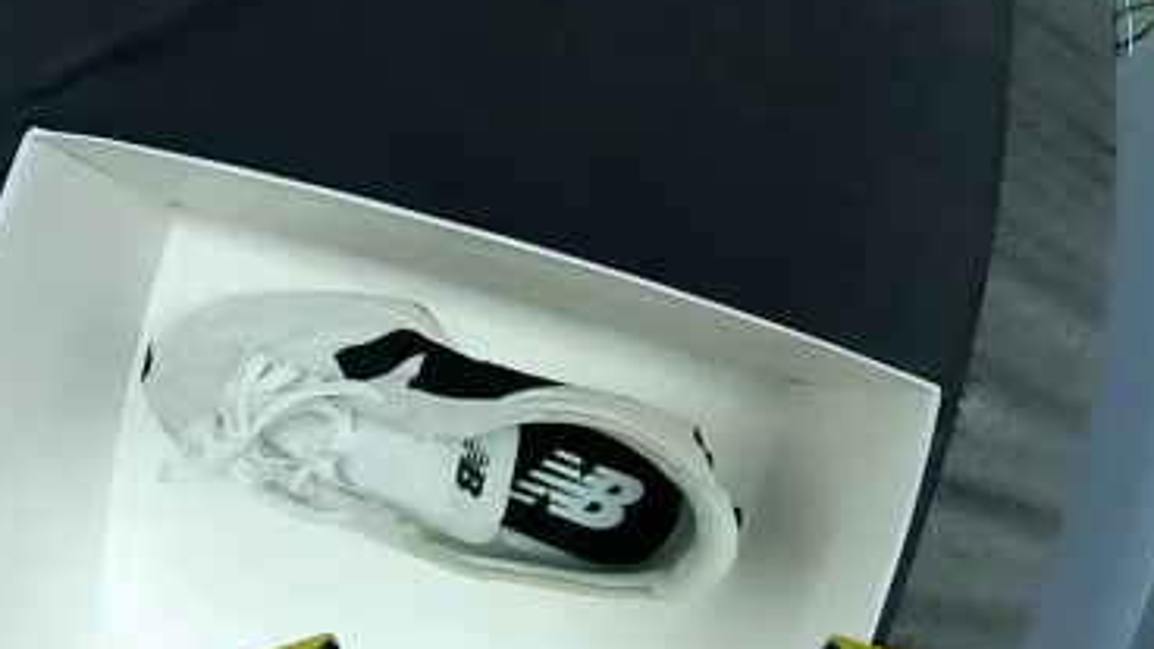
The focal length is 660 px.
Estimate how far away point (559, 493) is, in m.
0.304
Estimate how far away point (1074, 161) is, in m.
0.367
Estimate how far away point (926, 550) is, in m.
0.366
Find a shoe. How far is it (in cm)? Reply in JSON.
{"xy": [327, 399], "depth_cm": 25.7}
